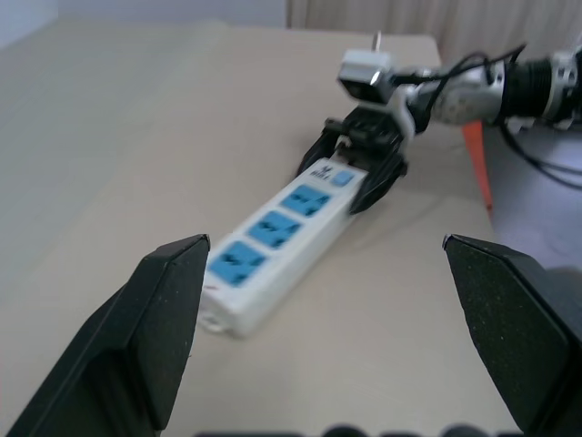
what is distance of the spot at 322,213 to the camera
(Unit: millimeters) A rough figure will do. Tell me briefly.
Depth: 296 millimeters.
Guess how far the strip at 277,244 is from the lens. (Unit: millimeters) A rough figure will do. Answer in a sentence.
The strip at 277,244 sits about 274 millimeters away.
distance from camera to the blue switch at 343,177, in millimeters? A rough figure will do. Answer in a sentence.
That's 324 millimeters.
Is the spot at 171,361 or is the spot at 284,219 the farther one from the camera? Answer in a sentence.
The spot at 284,219 is further.
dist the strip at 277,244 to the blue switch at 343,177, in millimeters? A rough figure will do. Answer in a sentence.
My estimate is 94 millimeters.
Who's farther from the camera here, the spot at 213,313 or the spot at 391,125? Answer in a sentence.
I think the spot at 391,125.
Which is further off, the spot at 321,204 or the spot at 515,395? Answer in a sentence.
That would be the spot at 321,204.
